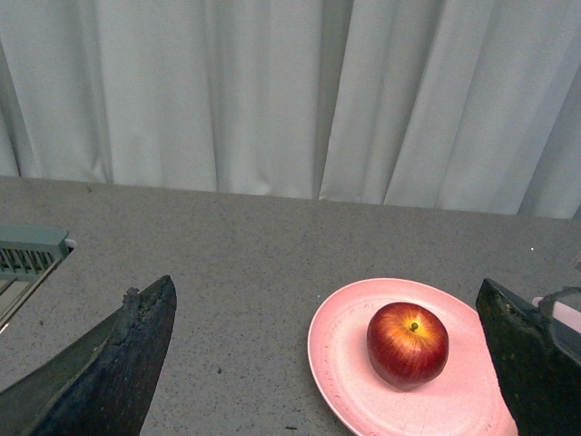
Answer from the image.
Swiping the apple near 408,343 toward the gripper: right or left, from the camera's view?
left

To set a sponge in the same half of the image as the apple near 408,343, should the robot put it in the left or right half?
right

